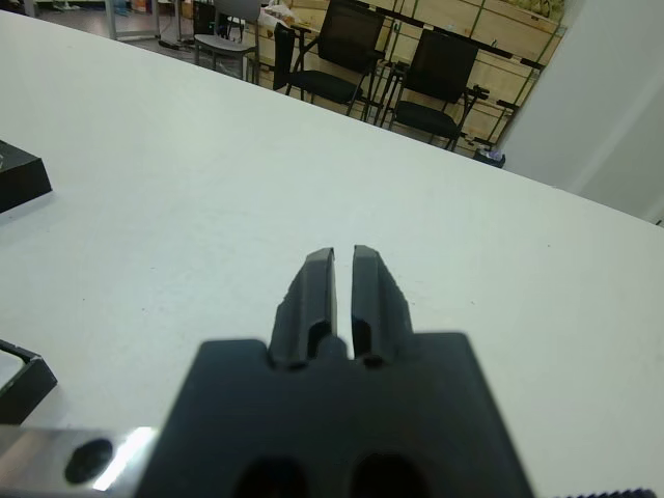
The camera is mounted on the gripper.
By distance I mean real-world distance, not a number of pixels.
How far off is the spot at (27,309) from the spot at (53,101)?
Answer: ~32.2 cm
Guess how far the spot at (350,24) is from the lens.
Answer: ~197.6 cm
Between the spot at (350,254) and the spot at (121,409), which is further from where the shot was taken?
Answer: The spot at (350,254)
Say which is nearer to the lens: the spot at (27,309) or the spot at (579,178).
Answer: The spot at (27,309)
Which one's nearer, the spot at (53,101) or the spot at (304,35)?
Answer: The spot at (53,101)
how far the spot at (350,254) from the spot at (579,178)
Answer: ~242.3 cm
